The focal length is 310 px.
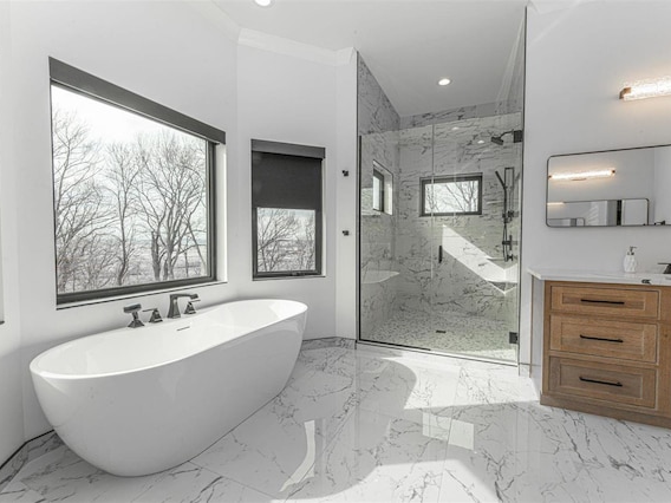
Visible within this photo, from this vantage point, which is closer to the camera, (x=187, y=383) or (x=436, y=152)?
(x=187, y=383)

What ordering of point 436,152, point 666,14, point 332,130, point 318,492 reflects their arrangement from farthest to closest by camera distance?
1. point 436,152
2. point 332,130
3. point 666,14
4. point 318,492

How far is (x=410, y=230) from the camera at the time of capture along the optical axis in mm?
3921

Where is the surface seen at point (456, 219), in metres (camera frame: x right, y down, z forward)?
(1.48, -0.39, 3.64)

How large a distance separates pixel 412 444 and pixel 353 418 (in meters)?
0.41

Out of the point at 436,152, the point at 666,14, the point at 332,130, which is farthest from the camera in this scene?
the point at 436,152

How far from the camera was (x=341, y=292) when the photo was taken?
3171 mm

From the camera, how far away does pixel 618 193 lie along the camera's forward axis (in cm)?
207

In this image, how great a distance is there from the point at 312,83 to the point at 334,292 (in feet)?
6.90

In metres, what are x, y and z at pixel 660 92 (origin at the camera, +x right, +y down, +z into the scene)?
(2.16, -1.05, 1.92)

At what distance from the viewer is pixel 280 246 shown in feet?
10.3

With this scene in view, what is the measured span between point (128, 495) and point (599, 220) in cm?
315

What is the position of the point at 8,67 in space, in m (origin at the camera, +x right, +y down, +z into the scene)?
(-1.54, -0.87, 1.55)

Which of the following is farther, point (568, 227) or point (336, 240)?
point (336, 240)

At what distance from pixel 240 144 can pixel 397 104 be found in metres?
2.45

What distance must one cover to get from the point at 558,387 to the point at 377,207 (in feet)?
7.80

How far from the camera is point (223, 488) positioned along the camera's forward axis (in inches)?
54.9

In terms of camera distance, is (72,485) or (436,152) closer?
(72,485)

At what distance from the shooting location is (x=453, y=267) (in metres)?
3.70

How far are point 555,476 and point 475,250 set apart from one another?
8.15 ft

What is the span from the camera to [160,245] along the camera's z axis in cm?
247

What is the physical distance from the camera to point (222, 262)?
112 inches

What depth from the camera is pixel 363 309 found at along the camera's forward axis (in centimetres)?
323
